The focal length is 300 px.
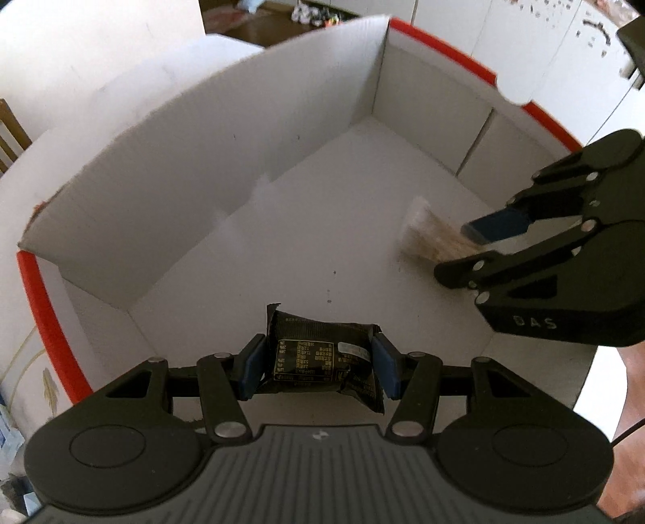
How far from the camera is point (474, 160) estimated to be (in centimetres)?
20.5

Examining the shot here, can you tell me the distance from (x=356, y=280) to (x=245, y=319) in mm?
75

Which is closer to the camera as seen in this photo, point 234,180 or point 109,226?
point 109,226

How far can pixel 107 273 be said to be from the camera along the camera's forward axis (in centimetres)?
15.0

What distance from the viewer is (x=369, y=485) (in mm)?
44

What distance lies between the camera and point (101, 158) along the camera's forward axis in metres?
0.106

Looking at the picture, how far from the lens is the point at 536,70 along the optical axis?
0.940 m

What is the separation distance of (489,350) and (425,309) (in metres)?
0.058

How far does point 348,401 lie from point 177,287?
0.432 feet

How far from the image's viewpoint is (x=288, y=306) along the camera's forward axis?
18.5cm

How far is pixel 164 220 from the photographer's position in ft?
0.542

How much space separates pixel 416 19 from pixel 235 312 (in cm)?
187.5

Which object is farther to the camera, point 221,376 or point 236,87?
point 236,87

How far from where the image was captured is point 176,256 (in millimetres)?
190

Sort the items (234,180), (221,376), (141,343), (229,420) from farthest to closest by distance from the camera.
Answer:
(234,180), (141,343), (221,376), (229,420)

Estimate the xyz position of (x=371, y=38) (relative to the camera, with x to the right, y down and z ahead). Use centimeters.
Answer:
(3.8, -17.2, 17.4)

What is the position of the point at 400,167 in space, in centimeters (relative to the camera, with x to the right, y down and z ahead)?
(6.4, -8.3, 22.8)

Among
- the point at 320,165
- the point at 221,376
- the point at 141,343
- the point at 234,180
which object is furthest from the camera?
the point at 320,165

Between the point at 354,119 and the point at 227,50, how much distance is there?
225 millimetres

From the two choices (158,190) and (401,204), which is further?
(401,204)

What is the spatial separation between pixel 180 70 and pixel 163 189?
263mm

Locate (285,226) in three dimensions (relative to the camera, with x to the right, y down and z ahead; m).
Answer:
(-0.025, -0.030, 0.205)

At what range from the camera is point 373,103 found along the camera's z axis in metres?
0.239
